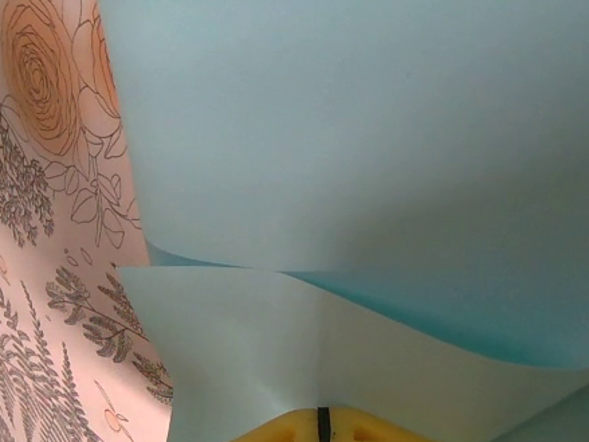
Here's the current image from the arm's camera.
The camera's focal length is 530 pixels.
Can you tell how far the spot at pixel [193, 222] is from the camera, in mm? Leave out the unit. 103
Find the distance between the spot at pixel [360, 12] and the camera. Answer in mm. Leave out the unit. 67
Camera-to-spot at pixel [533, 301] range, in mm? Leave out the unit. 62
